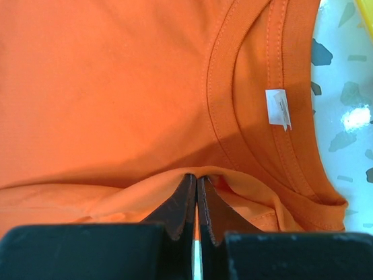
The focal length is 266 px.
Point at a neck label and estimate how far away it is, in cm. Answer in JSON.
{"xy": [278, 108], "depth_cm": 19.2}
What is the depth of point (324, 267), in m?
0.031
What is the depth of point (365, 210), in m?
0.200
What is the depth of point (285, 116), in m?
0.192
